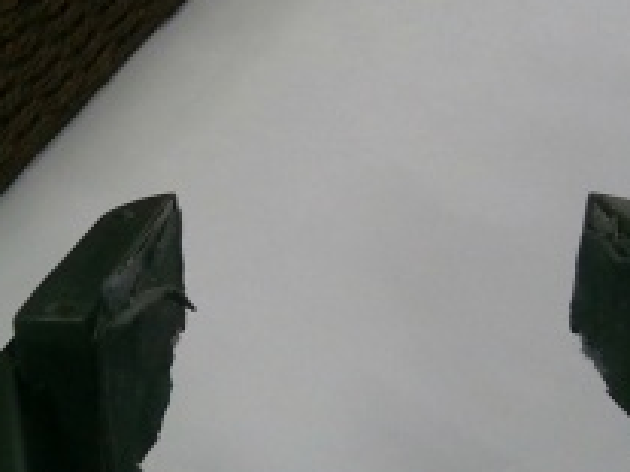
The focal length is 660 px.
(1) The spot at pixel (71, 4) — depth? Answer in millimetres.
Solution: 310 mm.
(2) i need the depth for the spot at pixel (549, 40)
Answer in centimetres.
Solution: 25.5 cm.
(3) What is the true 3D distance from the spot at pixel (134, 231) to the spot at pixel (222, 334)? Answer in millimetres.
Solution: 155 mm.
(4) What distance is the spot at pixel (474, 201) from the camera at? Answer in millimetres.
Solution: 233 mm.
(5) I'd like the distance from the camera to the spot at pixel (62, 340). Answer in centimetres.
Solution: 7.2 cm.
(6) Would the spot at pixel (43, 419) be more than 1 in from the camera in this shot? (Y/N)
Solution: Y.
